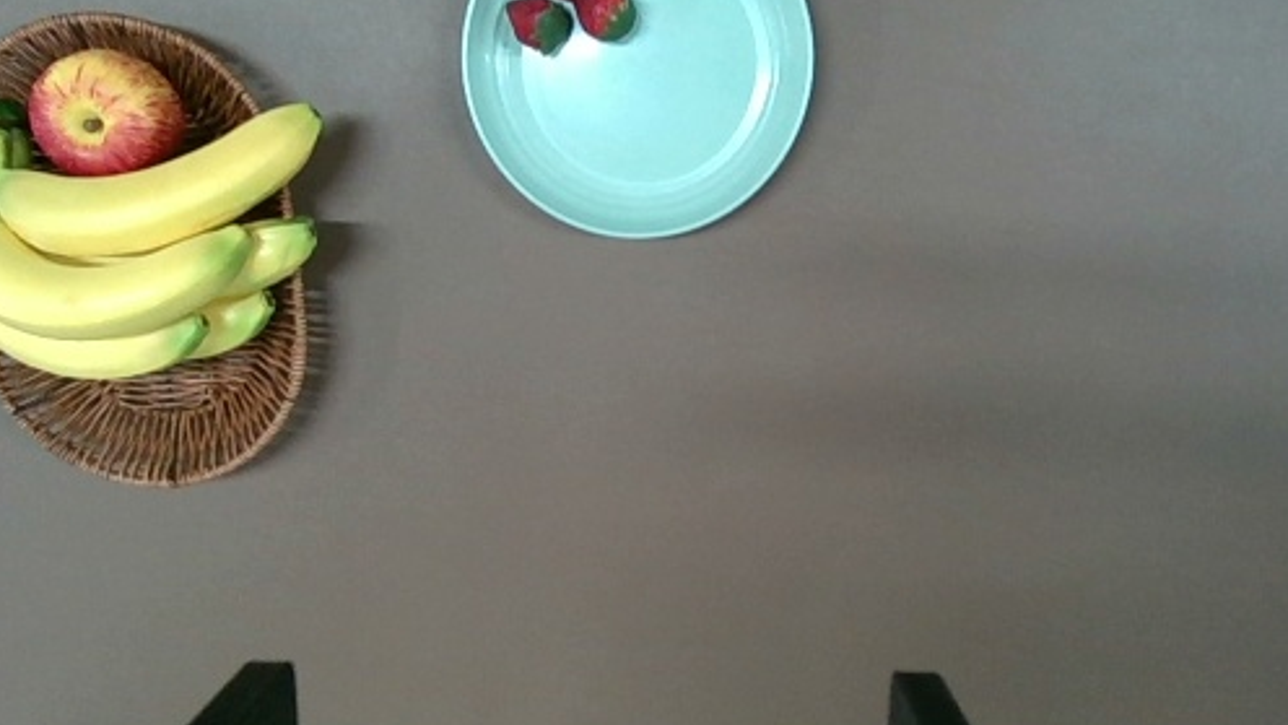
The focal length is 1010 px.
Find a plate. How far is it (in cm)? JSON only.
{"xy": [645, 136], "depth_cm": 59.4}
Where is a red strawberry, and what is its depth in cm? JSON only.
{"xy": [541, 24], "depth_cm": 55.4}
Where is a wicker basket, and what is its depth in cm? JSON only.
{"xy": [177, 427], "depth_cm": 63.2}
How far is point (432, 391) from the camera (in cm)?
63.7
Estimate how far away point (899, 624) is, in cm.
67.0
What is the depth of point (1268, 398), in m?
0.631
